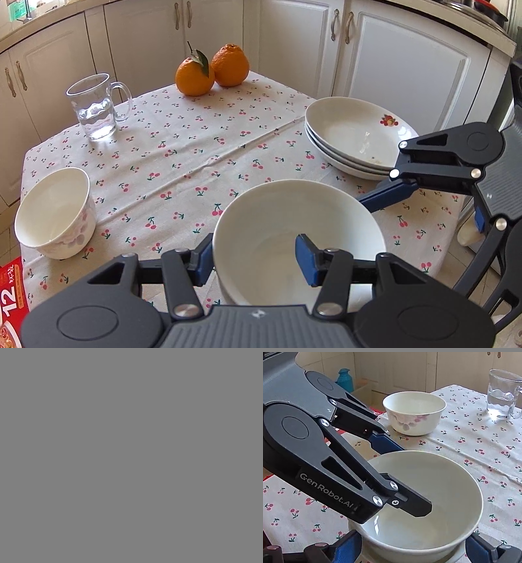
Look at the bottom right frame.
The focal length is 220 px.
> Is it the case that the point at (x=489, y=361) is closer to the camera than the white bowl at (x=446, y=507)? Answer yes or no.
No.
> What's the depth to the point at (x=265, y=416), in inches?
The point at (x=265, y=416) sits about 3.8 inches away.
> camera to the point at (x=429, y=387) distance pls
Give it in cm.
Roughly 147.2 centimetres from the viewpoint.
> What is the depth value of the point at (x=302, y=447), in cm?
I'd say 10.4 centimetres.
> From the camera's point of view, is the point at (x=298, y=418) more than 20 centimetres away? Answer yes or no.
No.
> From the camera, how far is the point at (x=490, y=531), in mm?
It's about 227 millimetres away.
